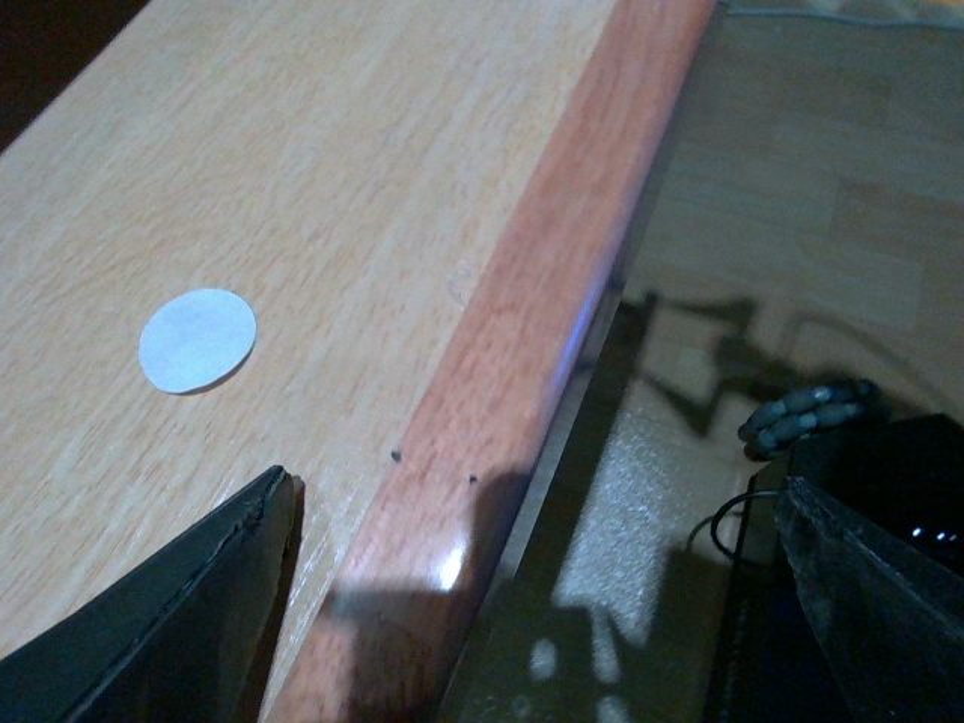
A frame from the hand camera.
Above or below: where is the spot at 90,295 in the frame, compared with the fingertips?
Above
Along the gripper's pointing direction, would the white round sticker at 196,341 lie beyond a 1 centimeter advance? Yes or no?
Yes
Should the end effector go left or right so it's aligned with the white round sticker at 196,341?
Left
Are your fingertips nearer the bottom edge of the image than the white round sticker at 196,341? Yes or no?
Yes
